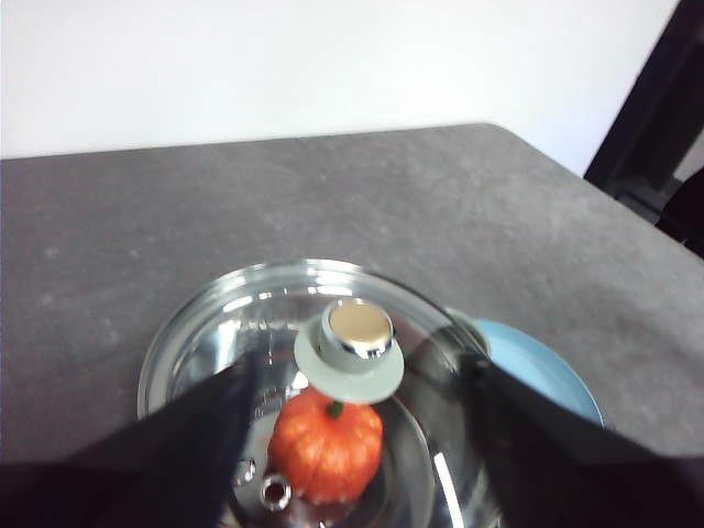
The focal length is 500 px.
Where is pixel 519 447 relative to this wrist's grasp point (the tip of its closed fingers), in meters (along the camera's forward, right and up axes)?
(-0.035, 0.031, -0.009)

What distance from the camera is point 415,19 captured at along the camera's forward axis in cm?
89.9

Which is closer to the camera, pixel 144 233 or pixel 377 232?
pixel 144 233

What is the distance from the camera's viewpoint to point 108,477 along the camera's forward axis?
2.69 inches

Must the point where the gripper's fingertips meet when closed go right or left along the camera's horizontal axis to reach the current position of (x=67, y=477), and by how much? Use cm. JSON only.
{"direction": "left", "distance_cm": 3.5}

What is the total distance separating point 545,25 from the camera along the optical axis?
3.657ft

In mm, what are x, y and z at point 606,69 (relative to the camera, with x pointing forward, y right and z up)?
(1374, 674, 534)

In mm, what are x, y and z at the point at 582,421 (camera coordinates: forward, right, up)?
(91, 40, -29)

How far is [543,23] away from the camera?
1.107m

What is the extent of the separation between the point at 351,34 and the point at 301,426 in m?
0.708

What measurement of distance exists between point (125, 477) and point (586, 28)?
4.612ft

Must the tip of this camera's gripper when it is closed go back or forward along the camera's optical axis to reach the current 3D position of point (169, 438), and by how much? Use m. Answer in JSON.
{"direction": "back", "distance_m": 0.047}

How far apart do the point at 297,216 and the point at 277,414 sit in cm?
39.0

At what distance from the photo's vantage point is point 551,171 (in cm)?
107.2

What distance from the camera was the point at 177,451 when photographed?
8.6 cm

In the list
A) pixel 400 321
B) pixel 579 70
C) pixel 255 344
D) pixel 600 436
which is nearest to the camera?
pixel 600 436

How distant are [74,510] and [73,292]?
52.4cm

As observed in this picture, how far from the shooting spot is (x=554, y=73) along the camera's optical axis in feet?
4.096

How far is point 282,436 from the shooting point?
33.3 centimetres

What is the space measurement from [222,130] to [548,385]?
0.608 metres

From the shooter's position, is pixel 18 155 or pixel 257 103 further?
pixel 257 103

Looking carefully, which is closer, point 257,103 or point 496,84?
point 257,103

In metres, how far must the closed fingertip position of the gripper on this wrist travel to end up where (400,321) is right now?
0.280

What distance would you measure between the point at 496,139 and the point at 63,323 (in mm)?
959

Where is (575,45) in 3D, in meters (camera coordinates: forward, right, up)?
(1.225, 0.526, 0.535)

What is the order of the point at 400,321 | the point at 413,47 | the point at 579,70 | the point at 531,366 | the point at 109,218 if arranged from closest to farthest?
the point at 400,321 → the point at 531,366 → the point at 109,218 → the point at 413,47 → the point at 579,70

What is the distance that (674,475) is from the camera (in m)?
0.057
